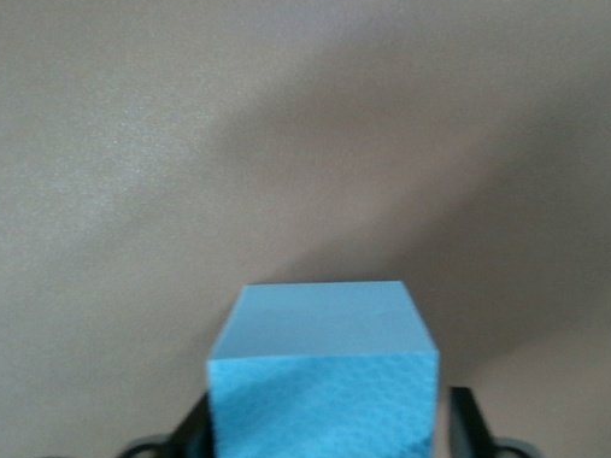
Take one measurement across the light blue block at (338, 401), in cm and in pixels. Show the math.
Real size ~ 5.8 cm
Opposite edges: (210, 401), (434, 401)
Apparent size = 434 - 210 = 224 px
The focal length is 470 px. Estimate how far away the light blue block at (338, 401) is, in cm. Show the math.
Distance from the camera = focal length * real size / apparent size = 470 * 5.8 / 224 = 12.2 cm
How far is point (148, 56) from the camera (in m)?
0.15
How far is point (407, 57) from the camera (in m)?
0.16
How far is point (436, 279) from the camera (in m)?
0.18
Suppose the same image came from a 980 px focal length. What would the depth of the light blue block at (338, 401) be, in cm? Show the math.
Distance from the camera = focal length * real size / apparent size = 980 * 5.8 / 224 = 25.4 cm
